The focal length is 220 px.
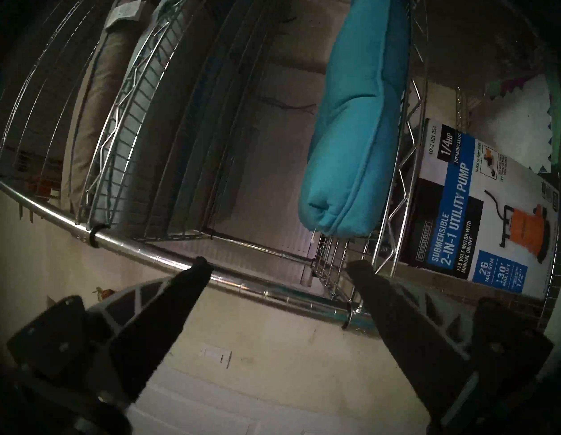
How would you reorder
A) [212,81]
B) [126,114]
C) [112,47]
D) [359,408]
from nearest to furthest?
[126,114] → [112,47] → [212,81] → [359,408]

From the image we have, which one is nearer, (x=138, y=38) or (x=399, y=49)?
(x=399, y=49)

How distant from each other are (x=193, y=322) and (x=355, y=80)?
2.683ft

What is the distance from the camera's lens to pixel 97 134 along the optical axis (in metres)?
0.318

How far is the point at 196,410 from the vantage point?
727mm

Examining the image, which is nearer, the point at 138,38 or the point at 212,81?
the point at 138,38

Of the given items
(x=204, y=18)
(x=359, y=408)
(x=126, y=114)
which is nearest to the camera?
(x=126, y=114)

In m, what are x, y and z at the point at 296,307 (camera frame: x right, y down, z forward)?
(0.017, 0.095, 0.225)

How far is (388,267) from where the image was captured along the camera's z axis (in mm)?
235

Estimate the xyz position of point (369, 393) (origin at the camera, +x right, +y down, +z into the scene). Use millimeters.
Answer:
(316, 627, 679)

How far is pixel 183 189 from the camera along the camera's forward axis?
1.602ft

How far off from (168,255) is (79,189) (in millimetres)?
242

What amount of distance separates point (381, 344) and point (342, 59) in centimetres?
81.9

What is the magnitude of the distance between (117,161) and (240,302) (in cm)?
57.7

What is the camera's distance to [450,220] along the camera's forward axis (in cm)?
26.1

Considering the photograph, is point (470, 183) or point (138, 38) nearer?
point (470, 183)

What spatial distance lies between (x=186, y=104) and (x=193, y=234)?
1.125 feet

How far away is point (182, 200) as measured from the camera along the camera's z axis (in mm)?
493

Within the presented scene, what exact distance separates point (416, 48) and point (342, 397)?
973mm

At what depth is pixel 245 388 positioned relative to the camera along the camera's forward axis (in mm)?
708

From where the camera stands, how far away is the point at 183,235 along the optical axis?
21.36 inches

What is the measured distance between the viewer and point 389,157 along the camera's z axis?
0.208 m

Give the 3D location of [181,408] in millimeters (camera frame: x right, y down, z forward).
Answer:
(-394, 764, 730)
